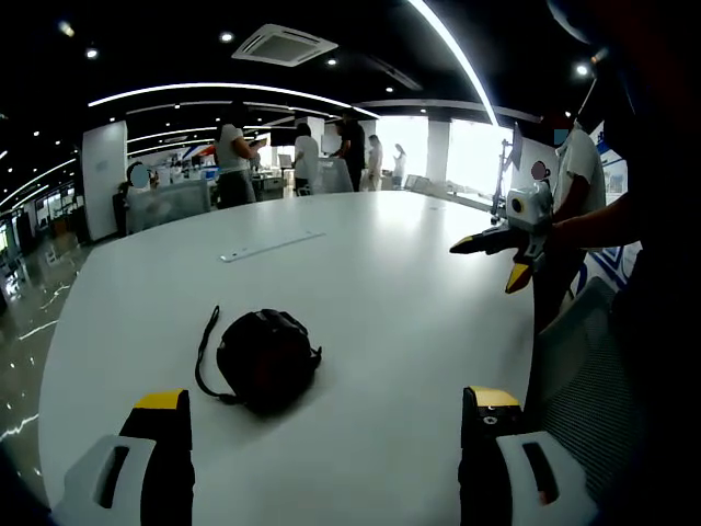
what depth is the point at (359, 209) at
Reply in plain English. The point at (359, 209) sits 37.2 inches from the camera.
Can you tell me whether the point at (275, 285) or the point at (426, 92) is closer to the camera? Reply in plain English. Of the point at (275, 285) and the point at (426, 92), nearest the camera position is the point at (275, 285).
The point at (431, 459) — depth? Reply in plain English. The point at (431, 459) sits 5.7 inches from the camera.
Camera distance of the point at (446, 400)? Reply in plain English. In camera coordinates, the point at (446, 400) has a depth of 8.0 inches.
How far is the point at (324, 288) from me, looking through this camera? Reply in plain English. In this image, the depth of the point at (324, 288) is roughly 15.3 inches.
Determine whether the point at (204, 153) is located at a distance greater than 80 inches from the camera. Yes.
